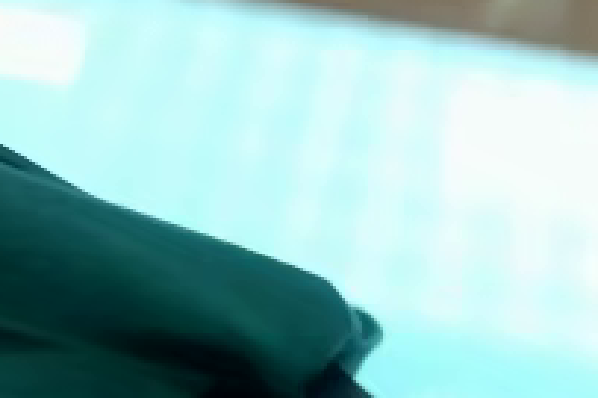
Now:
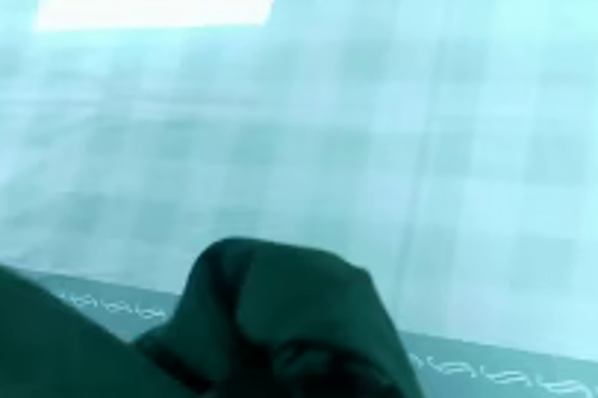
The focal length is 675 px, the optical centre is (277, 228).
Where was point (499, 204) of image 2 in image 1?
[308, 180]
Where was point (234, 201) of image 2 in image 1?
[114, 159]
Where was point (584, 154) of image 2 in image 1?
[361, 155]
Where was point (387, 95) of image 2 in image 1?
[236, 100]
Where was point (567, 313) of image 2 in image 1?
[345, 250]
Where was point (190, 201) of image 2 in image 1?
[76, 155]
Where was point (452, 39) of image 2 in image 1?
[283, 71]
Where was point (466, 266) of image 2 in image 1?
[284, 218]
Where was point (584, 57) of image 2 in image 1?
[365, 97]
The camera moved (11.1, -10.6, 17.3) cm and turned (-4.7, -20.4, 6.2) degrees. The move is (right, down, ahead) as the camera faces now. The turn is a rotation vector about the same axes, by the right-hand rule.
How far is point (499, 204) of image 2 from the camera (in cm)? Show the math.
Same point in image 1: (308, 180)
Lens distortion: small
With the camera's turn undone = (308, 180) rotated by (4.7, 20.4, -6.2) degrees = (556, 100)
Parallax in y = 100 - 204 = -104 px
Pixels from centre = 100 - 228 = -128 px
Depth = (focal length · move down - pixels from centre · move ahead) / parallax = (675 · (-10.6) - (-128) · 17.3) / (-104) = (-7155 - (-2214.4)) / (-104) = -4940.6 / (-104) = 47.5 cm
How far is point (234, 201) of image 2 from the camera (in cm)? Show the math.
Same point in image 1: (114, 159)
Lens distortion: small
With the camera's turn undone = (114, 159) rotated by (4.7, 20.4, -6.2) degrees = (348, 109)
Parallax in x = 348 - 234 = 114 px
Pixels from centre = 348 - 277 = 71 px
Depth = (focal length · move right - pixels from centre · move ahead) / parallax = (675 · 11.1 - 71 · 17.3) / 114 = (7492.5 - 1228.3) / 114 = 6264.2 / 114 = 54.9 cm
